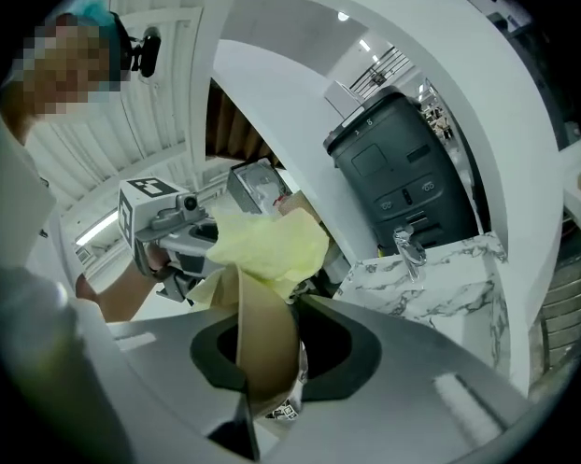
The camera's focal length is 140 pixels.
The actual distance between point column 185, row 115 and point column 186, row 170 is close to 1.23 m.
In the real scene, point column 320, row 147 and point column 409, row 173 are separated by 0.71 m, point to point.
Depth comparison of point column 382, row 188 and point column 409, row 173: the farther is point column 382, row 188.
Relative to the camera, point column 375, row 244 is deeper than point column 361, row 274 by 0.58 m.
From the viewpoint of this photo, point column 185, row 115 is 1.07 m away.
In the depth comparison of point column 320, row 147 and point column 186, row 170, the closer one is point column 320, row 147.
